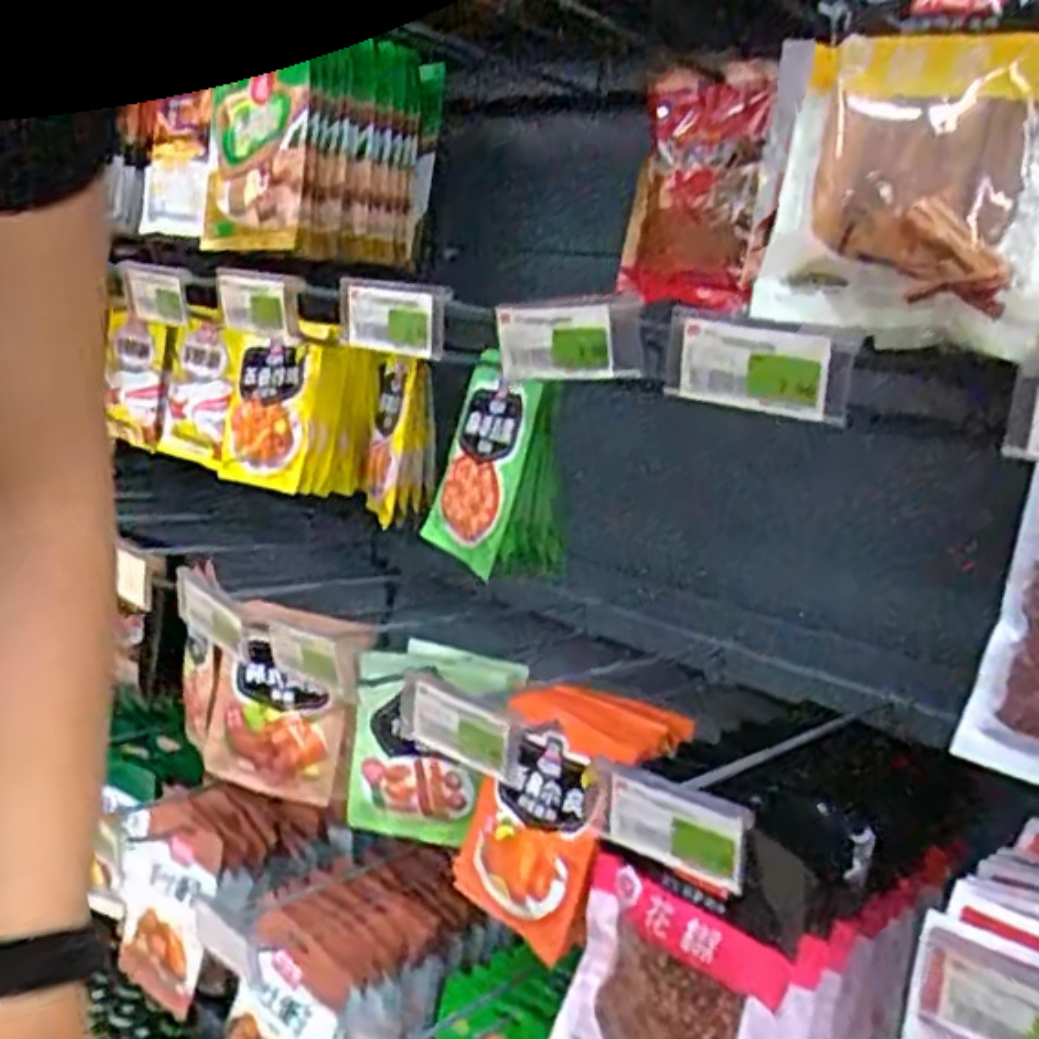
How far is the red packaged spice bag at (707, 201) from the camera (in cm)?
84.1
